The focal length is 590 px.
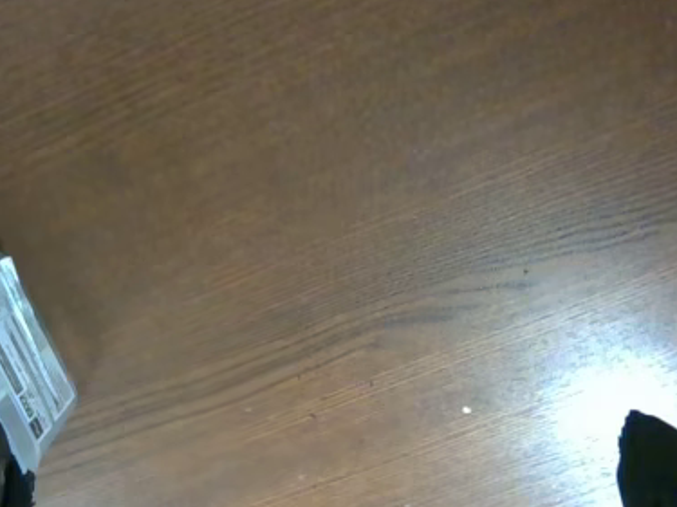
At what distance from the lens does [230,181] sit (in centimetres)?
32.7

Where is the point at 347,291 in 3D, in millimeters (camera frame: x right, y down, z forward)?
(5, 22, 344)

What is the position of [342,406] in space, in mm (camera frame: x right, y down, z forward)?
(1, 93, 359)

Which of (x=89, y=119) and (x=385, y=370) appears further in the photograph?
(x=385, y=370)

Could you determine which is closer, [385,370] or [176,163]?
[176,163]

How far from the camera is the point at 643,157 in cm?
34.0

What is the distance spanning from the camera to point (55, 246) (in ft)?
1.075

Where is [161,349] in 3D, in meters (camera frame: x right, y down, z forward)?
(-0.106, 0.057, 0.344)

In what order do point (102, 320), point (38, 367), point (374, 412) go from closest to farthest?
point (38, 367) → point (102, 320) → point (374, 412)

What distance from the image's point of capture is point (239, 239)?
1.096 ft

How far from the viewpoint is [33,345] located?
31.3 centimetres

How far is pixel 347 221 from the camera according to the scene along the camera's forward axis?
336 mm

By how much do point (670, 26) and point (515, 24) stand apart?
0.084m

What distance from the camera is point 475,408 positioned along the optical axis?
1.197ft

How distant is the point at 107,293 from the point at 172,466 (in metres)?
0.117

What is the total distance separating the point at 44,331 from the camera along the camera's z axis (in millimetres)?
333

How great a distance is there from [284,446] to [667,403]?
0.769 ft

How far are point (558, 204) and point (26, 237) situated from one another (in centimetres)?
30.6

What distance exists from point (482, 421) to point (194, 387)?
0.177 metres

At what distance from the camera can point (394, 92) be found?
1.062 ft

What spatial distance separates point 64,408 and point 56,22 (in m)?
0.216

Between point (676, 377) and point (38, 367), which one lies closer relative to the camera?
point (38, 367)

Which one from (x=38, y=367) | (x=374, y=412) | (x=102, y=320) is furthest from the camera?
(x=374, y=412)
